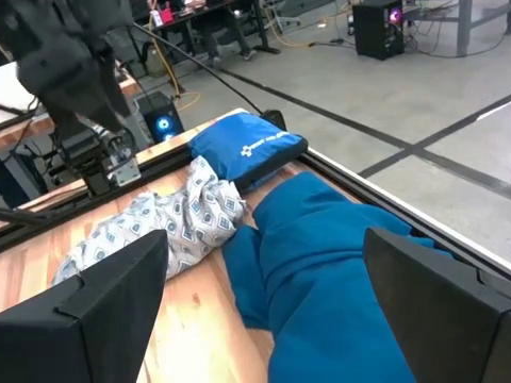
The in-plane displacement between the gripper axis and the teal cloth at pixel (328, 267) amounts to 7.4 centimeters right and 13.4 centimeters down.
The gripper's remaining advance to be level with the teal cloth at pixel (328, 267) is 19.5 centimeters.
